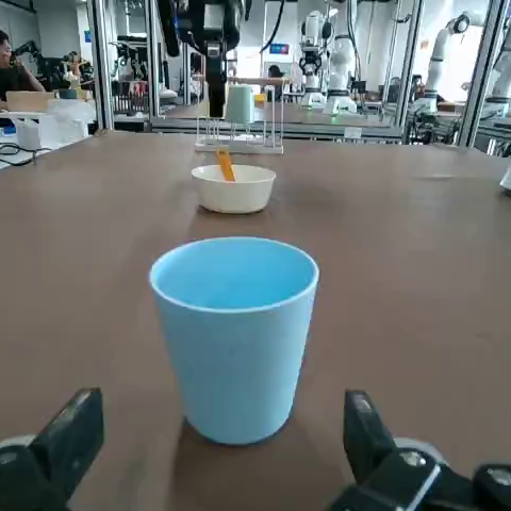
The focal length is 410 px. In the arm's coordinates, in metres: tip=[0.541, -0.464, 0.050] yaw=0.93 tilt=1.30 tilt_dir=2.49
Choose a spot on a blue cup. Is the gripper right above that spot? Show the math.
Blue cup: at (235, 297)
Going straight down, the gripper lands at: (225, 497)
Gap right in the picture ≈ 0.001 m
Gap up in the picture ≈ 0.079 m
Picture right, in the arm's axes = (cos(yaw), sin(yaw)) = (cos(0.93), sin(0.93)) = (0.598, 0.802)
Picture up, in the arm's axes = (-sin(yaw), cos(yaw)) = (-0.802, 0.598)
Move = gap right * picture right + gap up * picture up = 0.001 * (0.598, 0.802) + 0.079 * (-0.802, 0.598) = (-0.063, 0.048) m
Target = tip + move = (0.541, -0.464) + (-0.063, 0.048) = (0.478, -0.416) m
Length of the move = sqrt((-0.063)^2 + 0.048^2) = 0.079 m
Lined up (within 0.02 m)? 0.079 >= 0.02, so no
